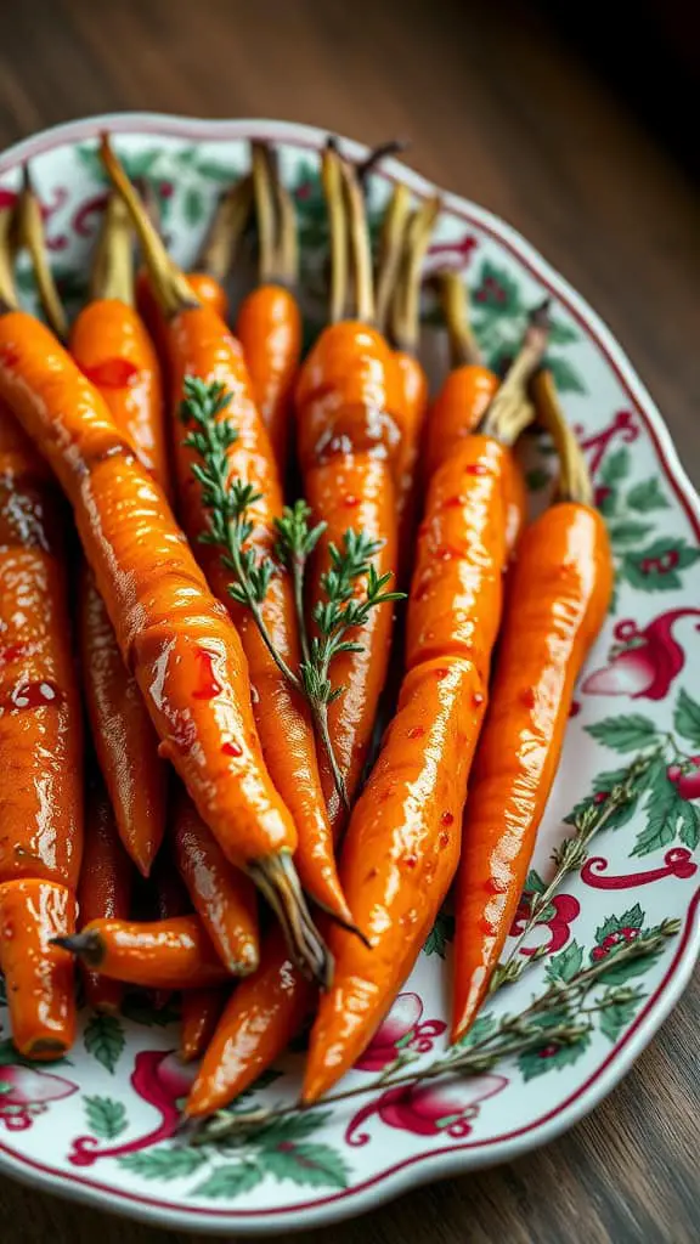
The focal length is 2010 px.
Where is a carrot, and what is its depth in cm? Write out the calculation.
Position in the image: (278, 606)
Opposite edges: (109, 152), (340, 917)
Apparent size = sqrt((340 - 109)**2 + (917 - 152)**2) = 799 px
Actual size ~ 15.3 cm
Depth = focal length * actual size / apparent size = 2010 * 15.3 / 799 = 38.5 cm
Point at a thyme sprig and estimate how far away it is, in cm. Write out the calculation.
Position in the image: (489, 1047)
Opposite edges: (193, 1141), (679, 928)
Apparent size = sqrt((679 - 193)**2 + (1141 - 928)**2) = 531 px
Actual size ~ 9.2 cm
Depth = focal length * actual size / apparent size = 2010 * 9.2 / 531 = 34.8 cm
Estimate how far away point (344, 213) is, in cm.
45.9
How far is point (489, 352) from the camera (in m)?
0.461
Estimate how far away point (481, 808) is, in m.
0.372
